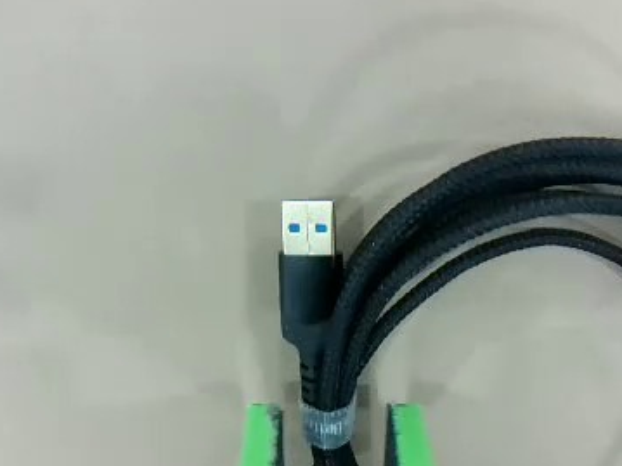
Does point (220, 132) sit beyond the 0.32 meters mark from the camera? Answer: no
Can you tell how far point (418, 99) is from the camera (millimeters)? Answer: 148
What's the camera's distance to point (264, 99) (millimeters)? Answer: 150
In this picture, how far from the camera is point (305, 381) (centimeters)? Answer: 15.0
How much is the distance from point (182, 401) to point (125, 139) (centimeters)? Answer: 7.4
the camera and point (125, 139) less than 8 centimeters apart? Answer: no
